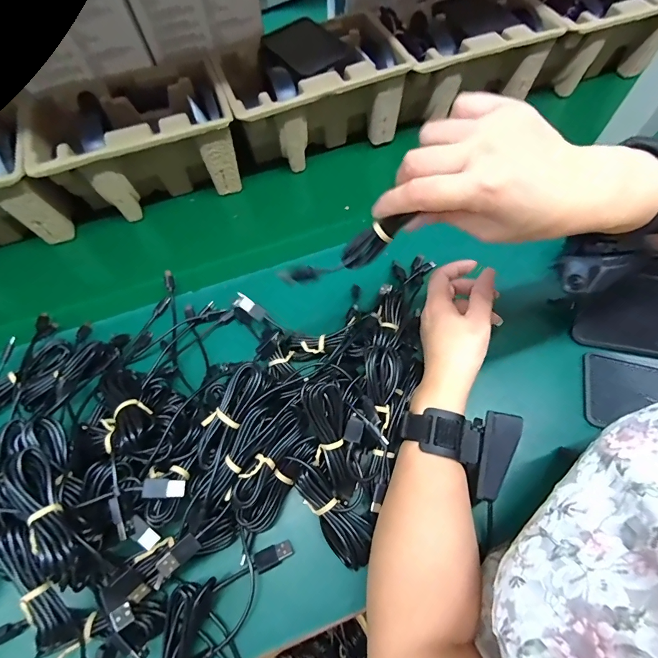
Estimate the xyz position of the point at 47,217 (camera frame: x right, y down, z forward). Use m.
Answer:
(-0.341, -0.136, 0.446)

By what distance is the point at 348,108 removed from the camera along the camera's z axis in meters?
0.492

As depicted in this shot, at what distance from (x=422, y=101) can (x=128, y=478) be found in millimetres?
566

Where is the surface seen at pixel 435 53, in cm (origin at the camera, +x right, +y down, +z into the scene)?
(13.3, -34.3, 45.5)

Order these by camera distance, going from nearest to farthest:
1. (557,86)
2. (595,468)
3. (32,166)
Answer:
(595,468)
(32,166)
(557,86)

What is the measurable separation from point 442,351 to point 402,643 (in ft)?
0.653

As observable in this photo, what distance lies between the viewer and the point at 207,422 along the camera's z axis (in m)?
0.312

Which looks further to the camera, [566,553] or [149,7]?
[149,7]

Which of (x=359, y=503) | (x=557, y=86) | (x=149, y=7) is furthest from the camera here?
(x=557, y=86)

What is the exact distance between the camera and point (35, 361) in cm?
37.8

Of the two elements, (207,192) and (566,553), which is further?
(207,192)

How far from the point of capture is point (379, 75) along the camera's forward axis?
43.3 centimetres

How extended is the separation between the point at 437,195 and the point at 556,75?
0.543 meters

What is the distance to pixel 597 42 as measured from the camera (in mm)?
508

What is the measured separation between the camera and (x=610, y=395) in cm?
35.4

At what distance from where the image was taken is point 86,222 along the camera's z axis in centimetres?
49.4

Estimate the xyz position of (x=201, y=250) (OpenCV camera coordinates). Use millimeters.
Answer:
(-186, -114, 535)

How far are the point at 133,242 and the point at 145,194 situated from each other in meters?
0.068

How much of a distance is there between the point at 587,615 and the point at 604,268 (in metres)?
0.201

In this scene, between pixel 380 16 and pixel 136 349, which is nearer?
pixel 136 349

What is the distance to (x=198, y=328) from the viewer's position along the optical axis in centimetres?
40.4

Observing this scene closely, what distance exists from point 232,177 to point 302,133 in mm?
110

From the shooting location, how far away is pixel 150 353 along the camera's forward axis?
391mm
